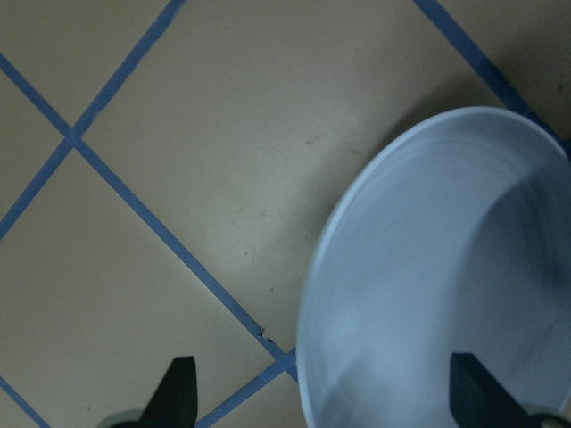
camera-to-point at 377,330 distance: 23.4 cm
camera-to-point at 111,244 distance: 32.5 cm
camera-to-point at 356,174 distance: 27.5 cm
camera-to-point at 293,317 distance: 30.9 cm
